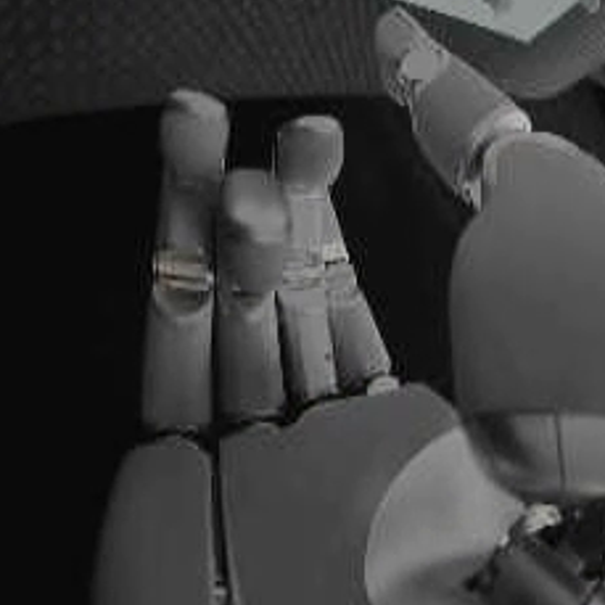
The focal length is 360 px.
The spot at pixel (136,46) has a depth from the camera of 6.0 inches.
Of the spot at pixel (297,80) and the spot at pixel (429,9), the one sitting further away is the spot at pixel (297,80).
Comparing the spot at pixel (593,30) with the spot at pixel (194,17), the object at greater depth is the spot at pixel (593,30).
